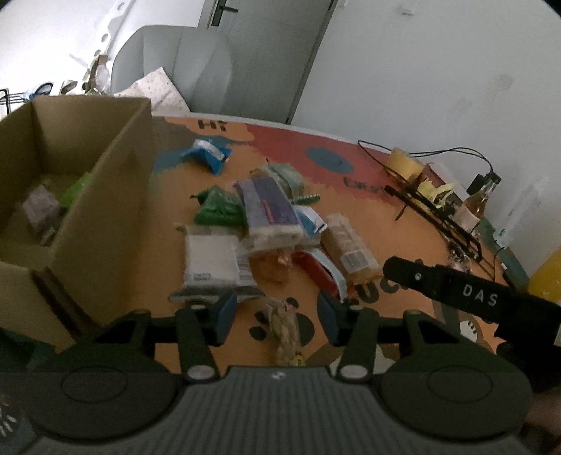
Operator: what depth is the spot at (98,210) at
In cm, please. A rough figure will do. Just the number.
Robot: 12
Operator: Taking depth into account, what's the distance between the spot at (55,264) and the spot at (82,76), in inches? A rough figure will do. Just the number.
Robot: 71
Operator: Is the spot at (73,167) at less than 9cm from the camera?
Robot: no
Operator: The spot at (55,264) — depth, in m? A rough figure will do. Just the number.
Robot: 0.08
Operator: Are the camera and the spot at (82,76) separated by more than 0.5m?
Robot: yes
